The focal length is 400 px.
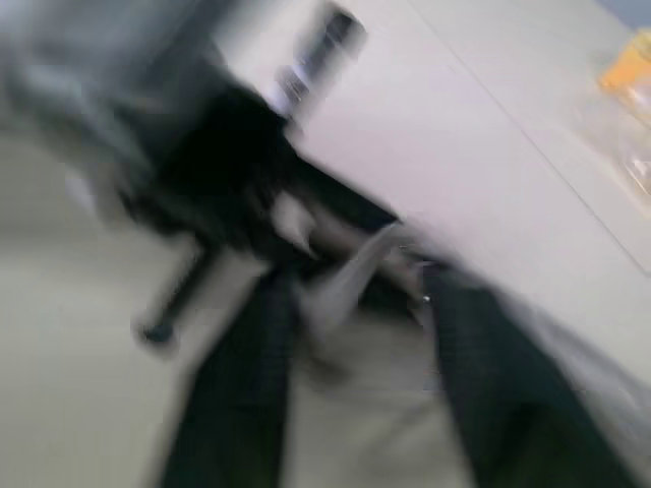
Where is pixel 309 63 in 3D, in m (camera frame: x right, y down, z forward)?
(-0.004, -0.058, 0.129)

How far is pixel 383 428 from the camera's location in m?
0.12

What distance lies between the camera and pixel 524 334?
0.07 m

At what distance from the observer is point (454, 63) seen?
345 mm

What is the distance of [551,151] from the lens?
31.3 cm

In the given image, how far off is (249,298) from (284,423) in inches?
1.01

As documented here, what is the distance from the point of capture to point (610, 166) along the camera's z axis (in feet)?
1.06

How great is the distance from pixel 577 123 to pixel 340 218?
335mm

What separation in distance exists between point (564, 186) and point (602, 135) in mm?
101

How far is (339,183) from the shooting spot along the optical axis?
12.2 centimetres

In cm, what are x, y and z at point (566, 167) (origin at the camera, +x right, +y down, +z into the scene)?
(18.8, -5.9, 30.6)

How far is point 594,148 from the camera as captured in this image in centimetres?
33.3

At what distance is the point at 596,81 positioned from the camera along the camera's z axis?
1.315 ft

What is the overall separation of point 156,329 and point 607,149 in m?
0.38

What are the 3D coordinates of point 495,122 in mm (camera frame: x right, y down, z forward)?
(138, -95, 314)

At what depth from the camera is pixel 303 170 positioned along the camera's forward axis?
5.00 inches
